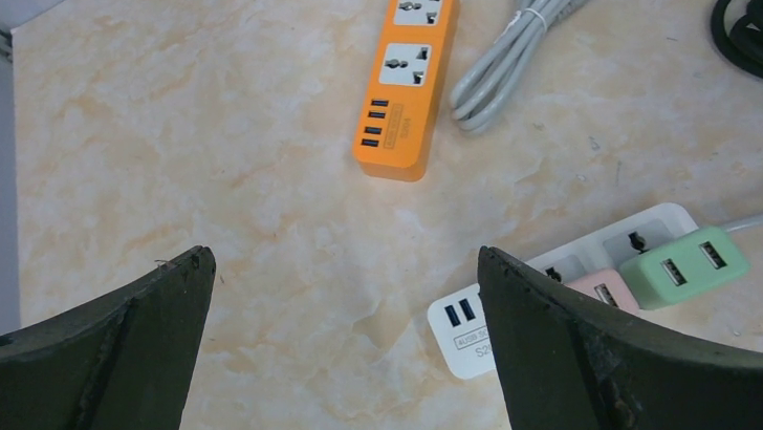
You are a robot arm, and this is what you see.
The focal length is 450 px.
Question: Swiping the pink plug toward the gripper: left or right, from the camera's view? Format: JSON
Answer: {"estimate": "left"}

Question: If the camera panned right, would the green power strip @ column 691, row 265's distance from the centre of the view grow? Format: JSON
Answer: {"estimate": "no"}

